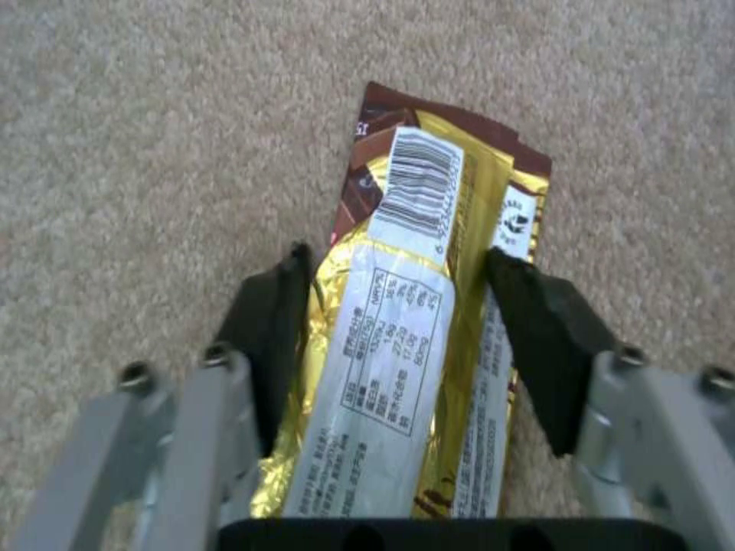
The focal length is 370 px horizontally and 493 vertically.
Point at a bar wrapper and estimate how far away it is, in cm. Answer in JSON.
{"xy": [374, 437], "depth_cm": 10.3}
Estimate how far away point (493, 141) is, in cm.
14.1
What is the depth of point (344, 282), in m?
0.112
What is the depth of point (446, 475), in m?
0.109
